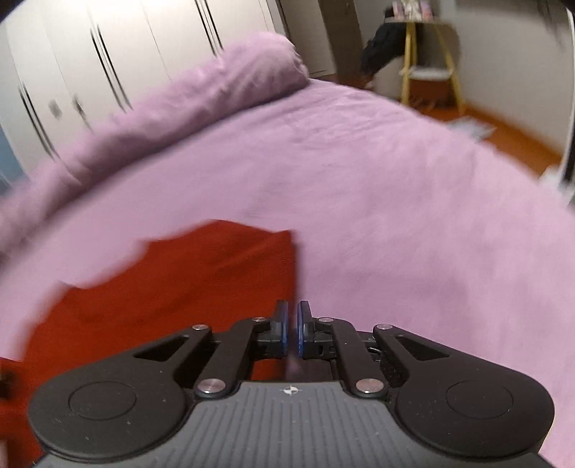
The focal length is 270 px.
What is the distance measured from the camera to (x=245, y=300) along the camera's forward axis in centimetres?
19.4

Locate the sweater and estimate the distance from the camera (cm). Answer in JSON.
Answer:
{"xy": [179, 288], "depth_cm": 22.1}

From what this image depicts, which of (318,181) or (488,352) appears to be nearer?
(488,352)

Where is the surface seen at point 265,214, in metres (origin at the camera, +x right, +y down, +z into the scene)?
(-0.026, -0.031, 0.278)

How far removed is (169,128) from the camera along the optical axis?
1.922ft

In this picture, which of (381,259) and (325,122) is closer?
(381,259)

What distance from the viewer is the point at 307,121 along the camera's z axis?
0.442m

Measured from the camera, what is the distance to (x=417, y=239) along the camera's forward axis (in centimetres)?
20.1

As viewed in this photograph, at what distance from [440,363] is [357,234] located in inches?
6.65

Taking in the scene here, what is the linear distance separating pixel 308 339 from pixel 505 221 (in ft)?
0.694

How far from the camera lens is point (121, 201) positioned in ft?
1.481

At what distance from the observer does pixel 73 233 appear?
0.439 meters

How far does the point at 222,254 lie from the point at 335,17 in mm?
3556

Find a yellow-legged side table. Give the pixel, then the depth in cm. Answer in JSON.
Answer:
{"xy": [426, 74], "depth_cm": 137.1}

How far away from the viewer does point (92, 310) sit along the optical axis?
23.7 centimetres

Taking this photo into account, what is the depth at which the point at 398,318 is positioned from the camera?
0.523 feet

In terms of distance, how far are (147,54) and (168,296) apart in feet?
6.587

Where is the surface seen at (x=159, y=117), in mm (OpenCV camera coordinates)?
(-340, -328, 577)

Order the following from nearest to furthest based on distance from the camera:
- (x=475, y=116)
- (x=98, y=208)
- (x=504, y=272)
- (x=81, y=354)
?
1. (x=504, y=272)
2. (x=81, y=354)
3. (x=98, y=208)
4. (x=475, y=116)
